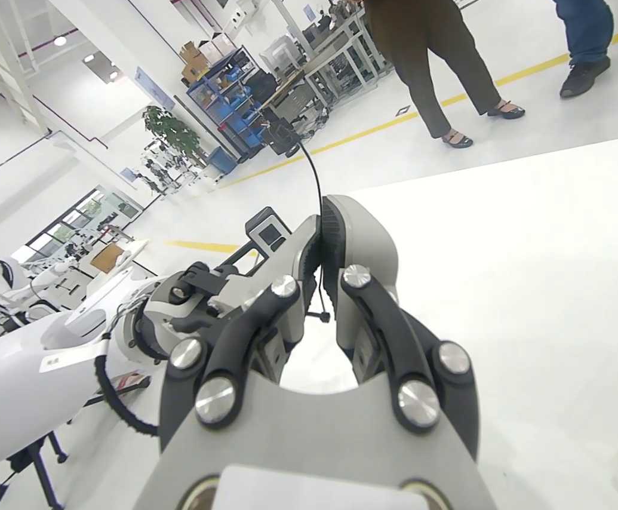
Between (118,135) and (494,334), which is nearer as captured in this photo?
(494,334)

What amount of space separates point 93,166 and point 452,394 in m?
7.178

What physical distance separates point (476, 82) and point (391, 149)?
752mm

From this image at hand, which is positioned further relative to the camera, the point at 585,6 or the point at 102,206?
the point at 102,206

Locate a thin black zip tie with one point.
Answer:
(317, 180)

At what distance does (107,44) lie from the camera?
371.1 cm

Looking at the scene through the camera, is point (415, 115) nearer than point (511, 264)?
No

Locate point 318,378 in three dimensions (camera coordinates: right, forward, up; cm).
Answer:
(1.3, 36.3, -14.9)

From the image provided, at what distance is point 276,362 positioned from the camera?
9.3cm

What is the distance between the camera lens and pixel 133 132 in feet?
17.597

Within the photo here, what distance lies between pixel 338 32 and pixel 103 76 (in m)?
4.928

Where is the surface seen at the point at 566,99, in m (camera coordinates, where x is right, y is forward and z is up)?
(1.278, 1.159, 0.773)

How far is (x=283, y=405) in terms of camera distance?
0.068 metres

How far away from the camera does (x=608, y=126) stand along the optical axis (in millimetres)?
961

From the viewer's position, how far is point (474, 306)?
0.954ft

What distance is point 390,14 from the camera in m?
1.085

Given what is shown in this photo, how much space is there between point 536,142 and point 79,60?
7.367 meters

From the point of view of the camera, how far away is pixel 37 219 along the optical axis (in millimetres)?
4986
